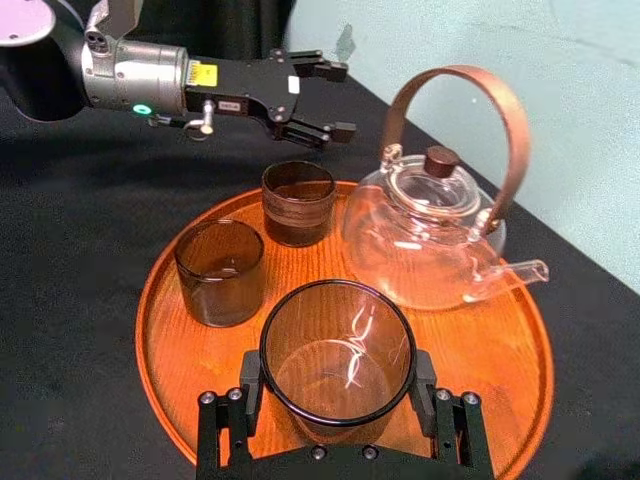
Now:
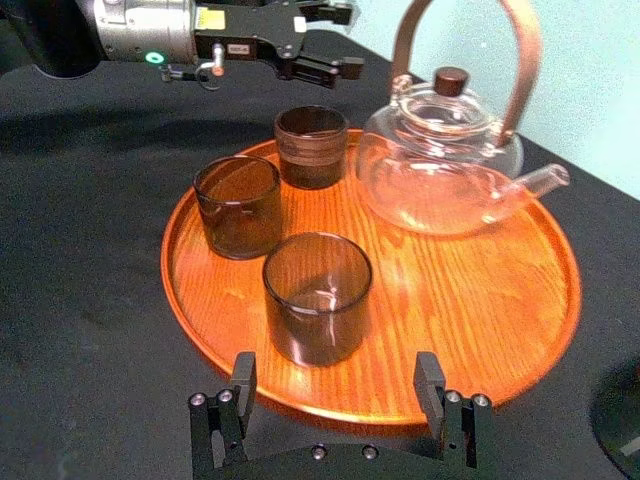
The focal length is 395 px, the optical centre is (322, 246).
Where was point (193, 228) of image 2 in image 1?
[172, 287]
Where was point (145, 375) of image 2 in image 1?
[111, 461]
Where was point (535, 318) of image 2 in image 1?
[509, 407]
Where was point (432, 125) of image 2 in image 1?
[418, 206]
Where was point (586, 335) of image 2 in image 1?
[557, 427]
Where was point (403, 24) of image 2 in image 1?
[397, 99]
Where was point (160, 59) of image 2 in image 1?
[148, 111]
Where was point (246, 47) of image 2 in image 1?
[237, 105]
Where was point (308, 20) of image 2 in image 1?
[302, 77]
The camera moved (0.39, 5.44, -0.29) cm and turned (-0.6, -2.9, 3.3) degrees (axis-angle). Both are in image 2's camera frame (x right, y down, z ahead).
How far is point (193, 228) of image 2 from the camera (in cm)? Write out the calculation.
Match in image 1: (172, 287)
Lens distortion: small
With the camera's turn undone = (172, 287) rotated by (0.6, 2.9, -3.3) degrees = (197, 290)
Disparity in y = 290 - 228 = 62 px
Pixels from centre = 290 - 246 = 44 px
Depth = (focal length * move down - pixels from centre * move ahead) / disparity = (395 * 5.44 - 44 * (-0.29)) / 62 = (2148.8 - (-12.76)) / 62 = 2161.56 / 62 = 34.9 cm
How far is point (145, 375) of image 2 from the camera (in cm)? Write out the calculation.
Match in image 1: (111, 461)
Lens distortion: small
With the camera's turn undone = (111, 461) rotated by (0.6, 2.9, -3.3) degrees = (149, 461)
Disparity in y = 461 - 375 = 86 px
Pixels from centre = 461 - 246 = 215 px
Depth = (focal length * move down - pixels from centre * move ahead) / disparity = (395 * 5.44 - 215 * (-0.29)) / 86 = (2148.8 - (-62.35)) / 86 = 2211.15 / 86 = 25.7 cm
